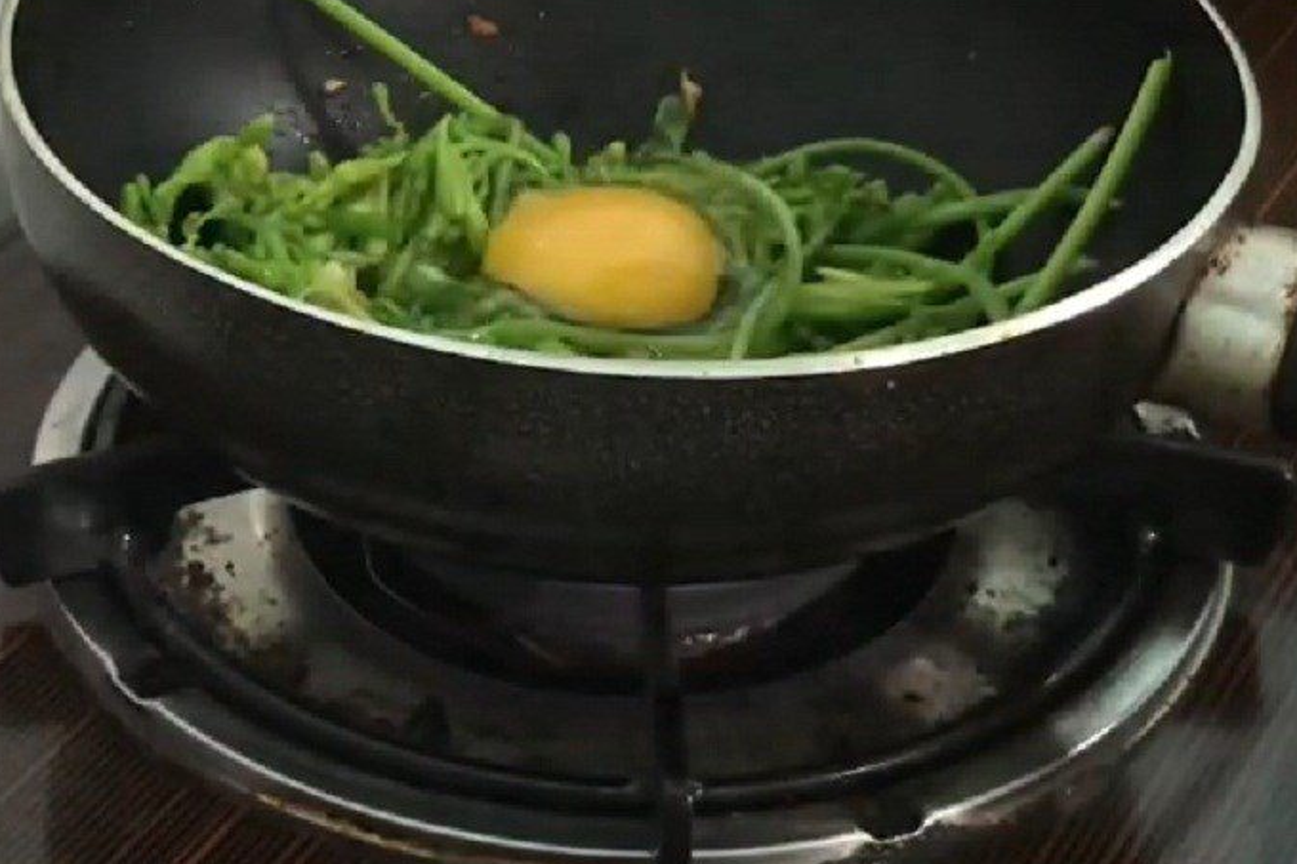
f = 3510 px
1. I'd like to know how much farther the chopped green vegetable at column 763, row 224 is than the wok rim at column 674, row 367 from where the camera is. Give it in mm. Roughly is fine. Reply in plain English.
The chopped green vegetable at column 763, row 224 is farther from the camera than the wok rim at column 674, row 367 by 140 millimeters.
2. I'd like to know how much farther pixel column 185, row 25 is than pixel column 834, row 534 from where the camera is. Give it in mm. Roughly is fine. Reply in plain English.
Pixel column 185, row 25 is farther from the camera than pixel column 834, row 534 by 140 millimeters.
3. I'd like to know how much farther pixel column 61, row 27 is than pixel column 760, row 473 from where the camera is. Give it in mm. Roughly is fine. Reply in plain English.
Pixel column 61, row 27 is farther from the camera than pixel column 760, row 473 by 111 millimeters.
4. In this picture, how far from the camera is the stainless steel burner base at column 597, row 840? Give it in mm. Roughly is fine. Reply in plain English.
Measured from the camera, the stainless steel burner base at column 597, row 840 is 613 millimeters away.
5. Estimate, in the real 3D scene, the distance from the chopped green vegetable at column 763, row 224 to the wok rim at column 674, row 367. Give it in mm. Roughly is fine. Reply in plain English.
As the crow flies, the chopped green vegetable at column 763, row 224 to the wok rim at column 674, row 367 is 144 millimeters.
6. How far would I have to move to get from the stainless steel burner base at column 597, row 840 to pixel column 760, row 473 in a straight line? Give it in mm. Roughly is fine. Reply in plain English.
Going straight from the stainless steel burner base at column 597, row 840 to pixel column 760, row 473 covers 77 millimeters.
